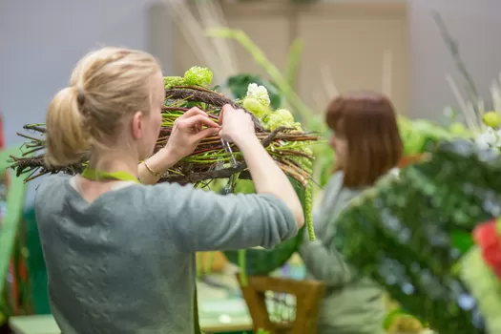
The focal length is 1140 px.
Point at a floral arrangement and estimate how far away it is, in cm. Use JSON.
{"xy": [212, 147], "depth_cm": 225.4}
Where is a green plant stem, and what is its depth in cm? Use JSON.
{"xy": [267, 68], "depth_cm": 347.7}
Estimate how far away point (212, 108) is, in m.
2.307
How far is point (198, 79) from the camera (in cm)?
233.9
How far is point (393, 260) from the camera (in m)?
1.915
